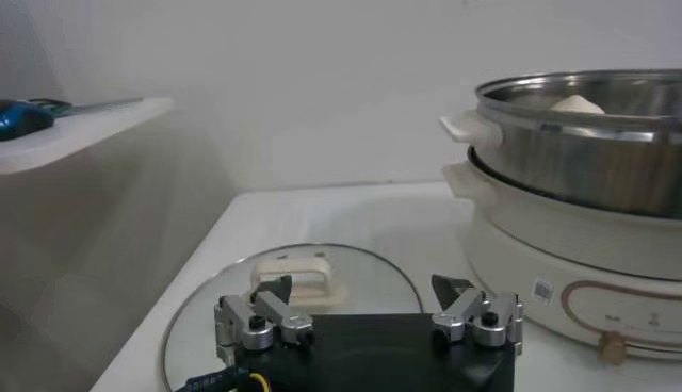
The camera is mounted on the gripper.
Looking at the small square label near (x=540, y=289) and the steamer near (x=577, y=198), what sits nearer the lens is the steamer.
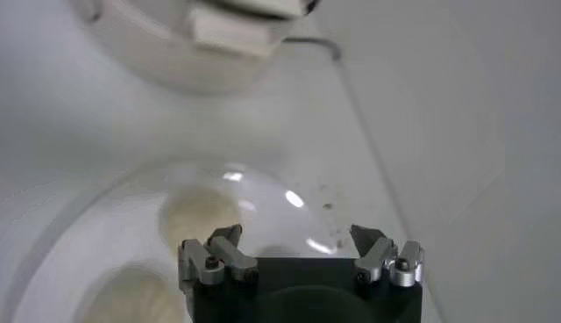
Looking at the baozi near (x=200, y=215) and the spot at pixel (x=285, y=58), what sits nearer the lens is the baozi near (x=200, y=215).
